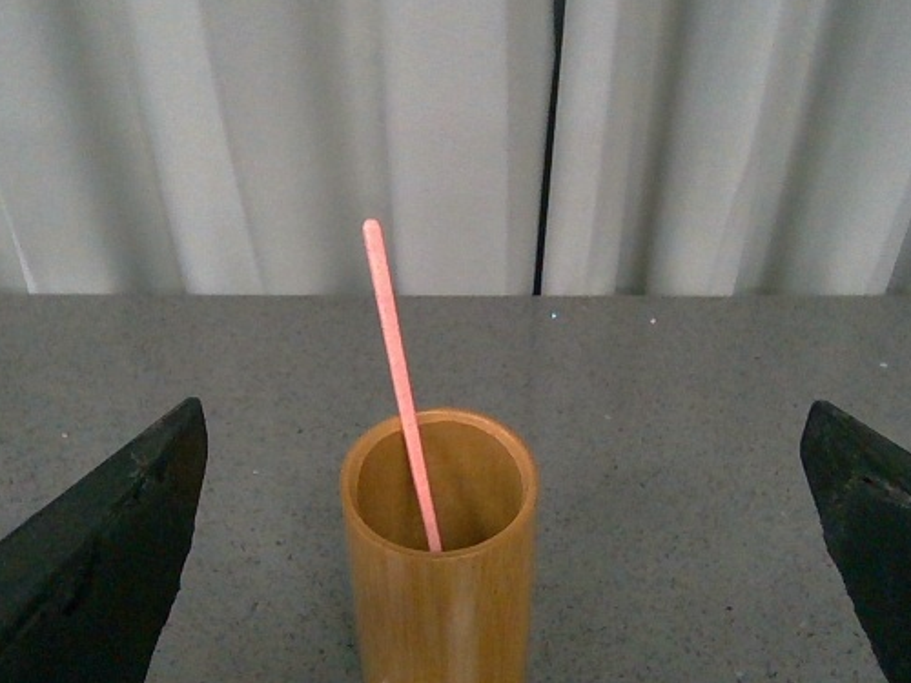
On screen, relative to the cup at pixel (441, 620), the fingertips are higher.
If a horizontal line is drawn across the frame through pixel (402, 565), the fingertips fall above it.
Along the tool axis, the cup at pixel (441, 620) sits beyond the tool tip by 4 in.
